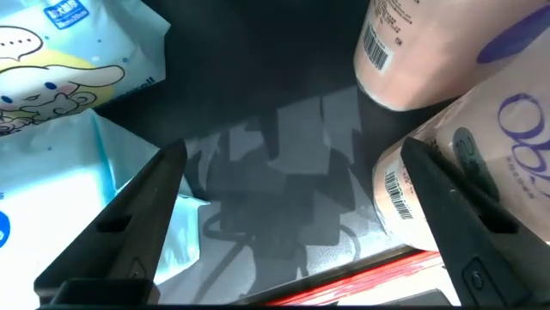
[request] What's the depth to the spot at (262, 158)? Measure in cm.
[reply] 23.1 cm.
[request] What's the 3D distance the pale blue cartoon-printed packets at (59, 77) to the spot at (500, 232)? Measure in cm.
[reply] 25.3 cm.
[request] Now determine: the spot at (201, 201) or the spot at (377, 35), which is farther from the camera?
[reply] The spot at (201, 201).
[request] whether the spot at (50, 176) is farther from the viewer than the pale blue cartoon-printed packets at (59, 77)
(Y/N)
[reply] N.
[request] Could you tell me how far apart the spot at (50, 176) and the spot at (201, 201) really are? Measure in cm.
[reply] 10.1 cm.
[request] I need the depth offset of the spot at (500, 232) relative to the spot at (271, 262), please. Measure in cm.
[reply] -12.9 cm.
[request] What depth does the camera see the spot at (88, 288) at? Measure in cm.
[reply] 6.2 cm.
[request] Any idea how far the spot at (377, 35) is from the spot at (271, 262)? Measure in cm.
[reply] 17.1 cm.
